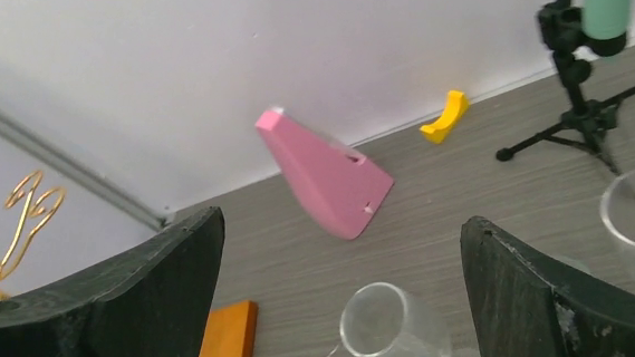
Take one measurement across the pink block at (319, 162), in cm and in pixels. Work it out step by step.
Actual span ≈ 9.1 cm
Opposite edges: (294, 195), (336, 141)
Apparent span = √((336 − 294)² + (195 − 141)²) = 68 px
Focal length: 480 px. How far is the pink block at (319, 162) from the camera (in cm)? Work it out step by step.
Distance from the camera = focal length × actual span / apparent span = 480 × 9.1 / 68 = 64.2 cm
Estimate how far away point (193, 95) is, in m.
0.754
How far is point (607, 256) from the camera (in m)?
0.465
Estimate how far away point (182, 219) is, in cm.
96.2
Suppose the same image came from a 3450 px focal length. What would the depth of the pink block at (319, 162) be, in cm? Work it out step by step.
Distance from the camera = focal length × actual span / apparent span = 3450 × 9.1 / 68 = 461.7 cm
